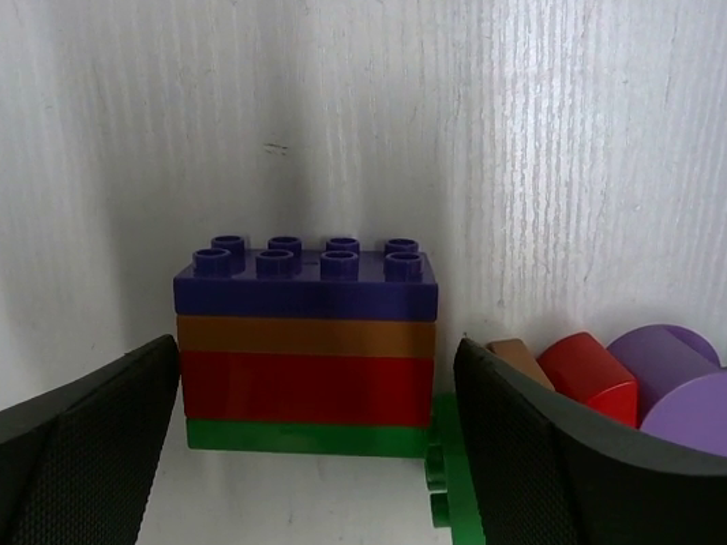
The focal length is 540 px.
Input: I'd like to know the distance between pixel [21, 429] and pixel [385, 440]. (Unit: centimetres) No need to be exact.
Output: Approximately 8 centimetres.
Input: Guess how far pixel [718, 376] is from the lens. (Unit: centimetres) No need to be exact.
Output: 13 centimetres from the camera.
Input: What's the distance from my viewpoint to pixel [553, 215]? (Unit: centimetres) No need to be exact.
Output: It's roughly 15 centimetres from the lens.
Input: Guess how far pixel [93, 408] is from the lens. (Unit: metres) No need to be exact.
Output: Roughly 0.10 metres from the viewpoint.
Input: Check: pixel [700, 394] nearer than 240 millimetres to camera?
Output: Yes.
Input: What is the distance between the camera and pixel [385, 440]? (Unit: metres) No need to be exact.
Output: Maybe 0.14 metres.
